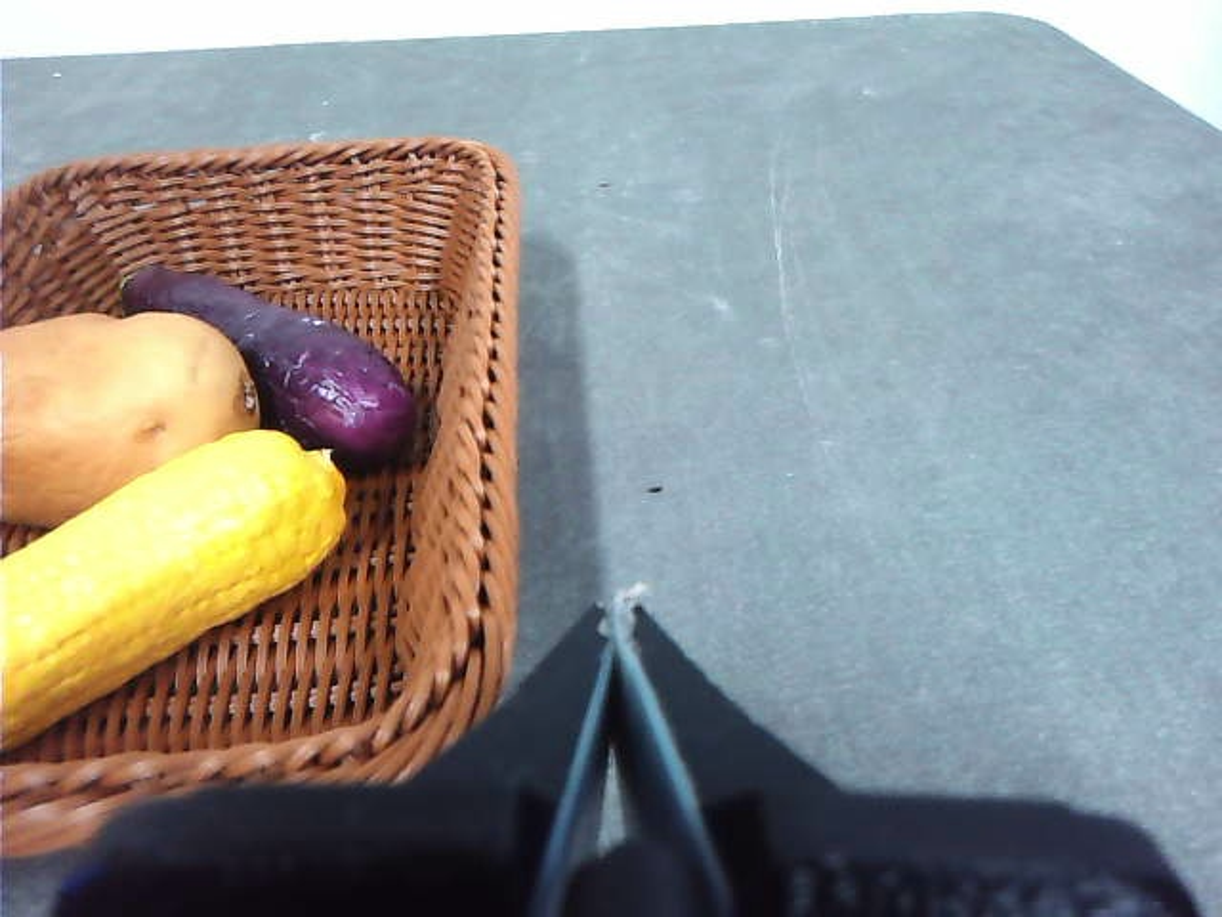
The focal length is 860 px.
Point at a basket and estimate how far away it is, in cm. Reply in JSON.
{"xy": [457, 381], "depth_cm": 25.6}
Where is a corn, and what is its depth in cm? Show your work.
Location: (155, 575)
Endpoints: (106, 498), (190, 642)
Span in the image = sqrt((190 - 106)^2 + (642 - 498)^2) = 167 px
True span: about 4.1 cm
Distance from the camera = focal length * true span / span in the image = 860 * 4.1 / 167 = 21.1 cm
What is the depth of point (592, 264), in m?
0.409
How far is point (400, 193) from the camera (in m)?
0.355
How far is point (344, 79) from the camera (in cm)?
59.8
